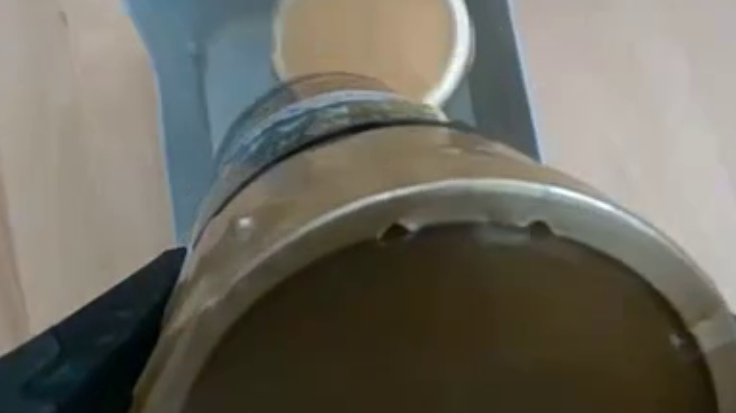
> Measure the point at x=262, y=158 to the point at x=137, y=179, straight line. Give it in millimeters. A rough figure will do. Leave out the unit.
234
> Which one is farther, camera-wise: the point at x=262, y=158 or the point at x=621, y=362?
point at x=262, y=158
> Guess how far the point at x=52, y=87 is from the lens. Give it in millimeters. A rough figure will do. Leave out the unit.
308
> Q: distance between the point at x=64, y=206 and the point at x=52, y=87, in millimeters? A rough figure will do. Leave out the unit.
63
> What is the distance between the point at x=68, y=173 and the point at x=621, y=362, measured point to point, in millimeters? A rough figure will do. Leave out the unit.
298
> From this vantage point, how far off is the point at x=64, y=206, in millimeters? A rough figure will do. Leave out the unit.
303
